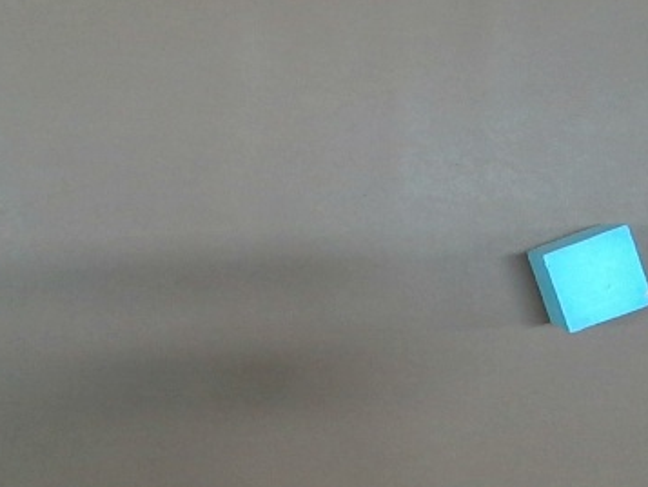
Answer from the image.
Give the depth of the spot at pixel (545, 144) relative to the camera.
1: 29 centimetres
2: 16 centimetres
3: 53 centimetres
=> 3
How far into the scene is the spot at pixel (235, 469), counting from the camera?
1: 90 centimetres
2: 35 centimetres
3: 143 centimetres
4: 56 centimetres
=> 4
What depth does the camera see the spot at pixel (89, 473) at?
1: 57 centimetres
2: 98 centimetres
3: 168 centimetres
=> 1
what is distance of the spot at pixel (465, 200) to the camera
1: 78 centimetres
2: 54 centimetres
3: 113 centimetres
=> 2
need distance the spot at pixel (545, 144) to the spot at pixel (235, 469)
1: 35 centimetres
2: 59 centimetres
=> 1
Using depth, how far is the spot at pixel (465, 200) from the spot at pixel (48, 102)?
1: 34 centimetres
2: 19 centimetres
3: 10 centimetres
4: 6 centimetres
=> 1
